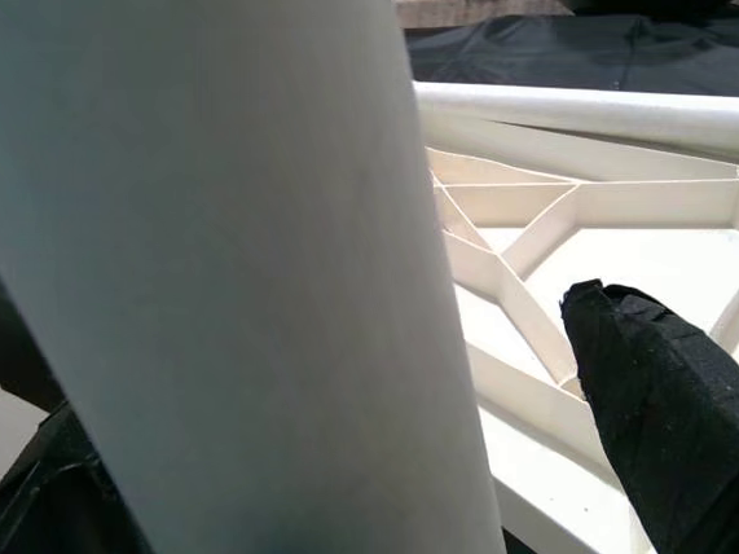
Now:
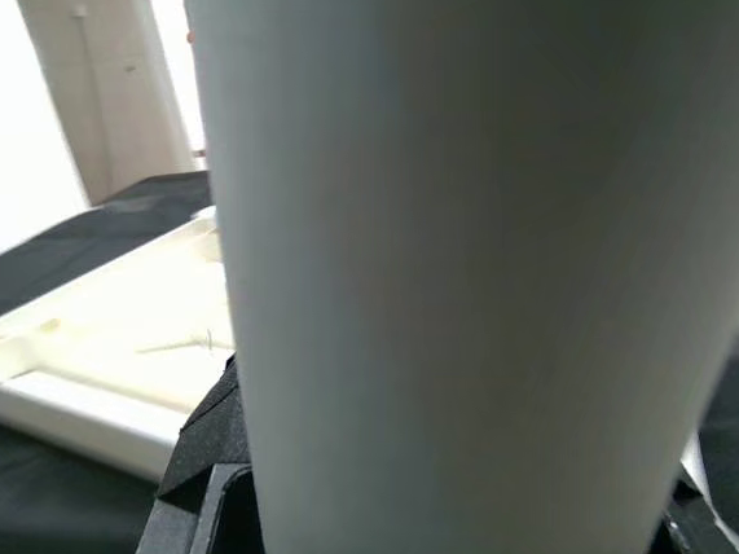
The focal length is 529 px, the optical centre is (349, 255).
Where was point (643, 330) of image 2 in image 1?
out of view
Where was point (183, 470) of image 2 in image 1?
on the gripper
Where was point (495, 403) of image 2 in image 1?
out of view
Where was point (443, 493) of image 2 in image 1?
out of view
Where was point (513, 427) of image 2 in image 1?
out of view
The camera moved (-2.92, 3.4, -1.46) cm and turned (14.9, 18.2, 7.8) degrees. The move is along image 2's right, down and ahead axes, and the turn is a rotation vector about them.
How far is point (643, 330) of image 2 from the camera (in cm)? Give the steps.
In image 1: out of view, so can't triangulate
Depth by eye ≈ 4.9 cm
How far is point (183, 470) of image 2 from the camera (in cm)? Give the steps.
In image 1: it moves with the camera, so can't triangulate
Depth by eye ≈ 6.9 cm
